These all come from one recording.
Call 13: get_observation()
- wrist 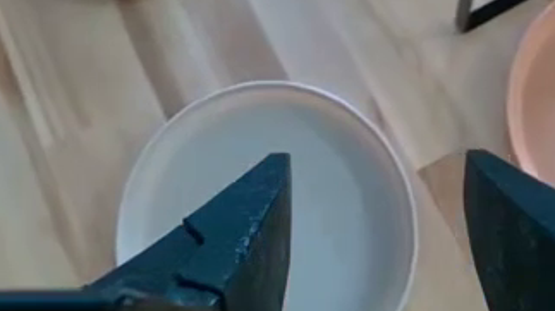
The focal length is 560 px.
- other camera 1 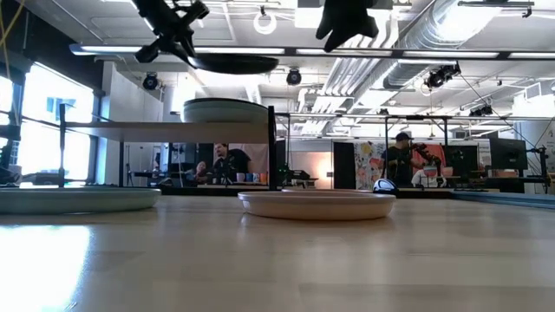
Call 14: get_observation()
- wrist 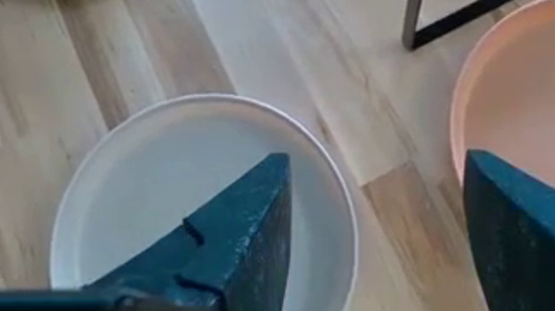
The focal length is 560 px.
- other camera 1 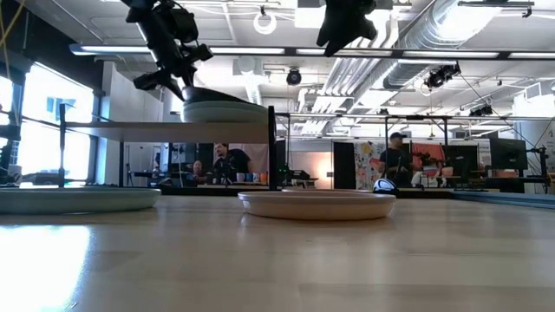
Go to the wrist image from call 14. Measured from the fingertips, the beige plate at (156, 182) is 28 cm away.
